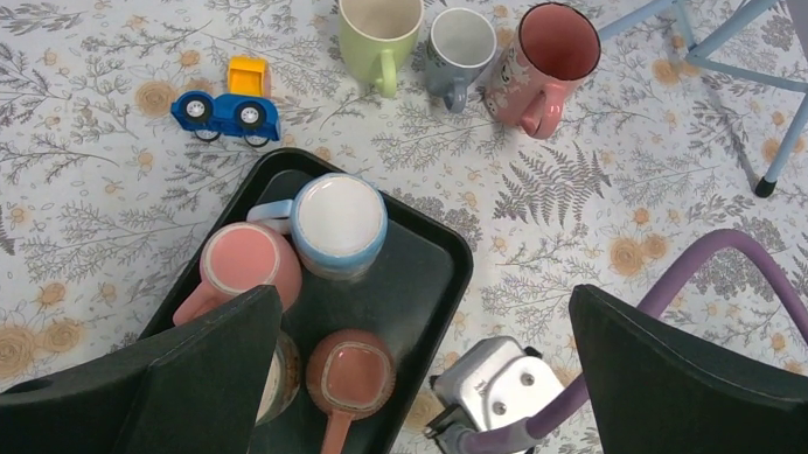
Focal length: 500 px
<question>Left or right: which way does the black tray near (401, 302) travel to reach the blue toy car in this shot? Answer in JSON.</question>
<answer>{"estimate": "left"}</answer>
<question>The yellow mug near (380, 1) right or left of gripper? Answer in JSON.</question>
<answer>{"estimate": "left"}</answer>
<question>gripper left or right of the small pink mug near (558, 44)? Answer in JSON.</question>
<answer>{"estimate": "left"}</answer>
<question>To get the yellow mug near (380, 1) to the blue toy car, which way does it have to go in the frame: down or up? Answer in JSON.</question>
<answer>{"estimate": "down"}</answer>
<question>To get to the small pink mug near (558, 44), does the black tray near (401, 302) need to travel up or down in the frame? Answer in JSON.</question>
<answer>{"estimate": "up"}</answer>
